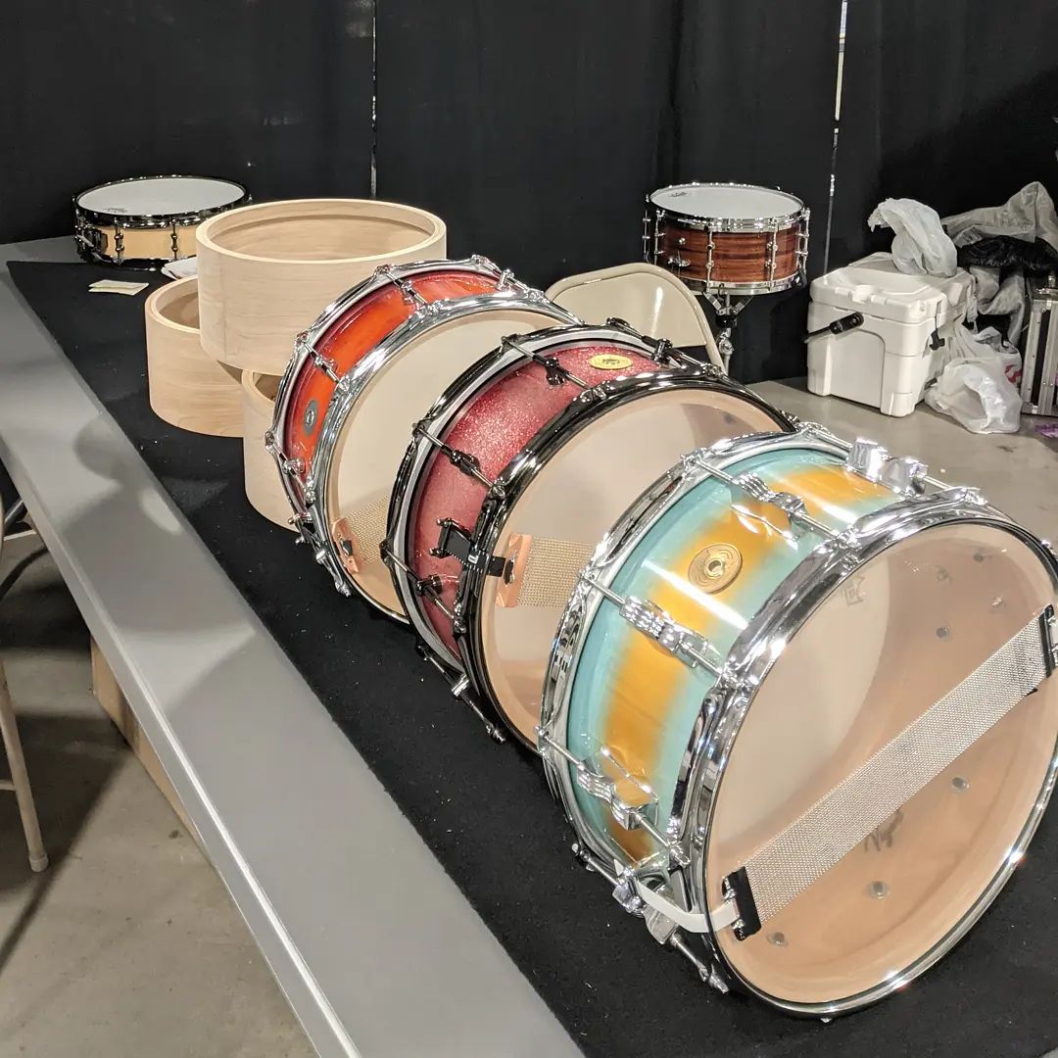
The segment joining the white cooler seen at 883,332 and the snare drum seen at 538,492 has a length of 2.3 meters.
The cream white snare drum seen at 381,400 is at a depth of 1.9 meters.
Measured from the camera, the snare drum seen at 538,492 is 1.7 meters away.
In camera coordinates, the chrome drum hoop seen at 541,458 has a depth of 1.7 meters.
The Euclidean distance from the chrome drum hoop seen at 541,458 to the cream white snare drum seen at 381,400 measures 0.3 meters.
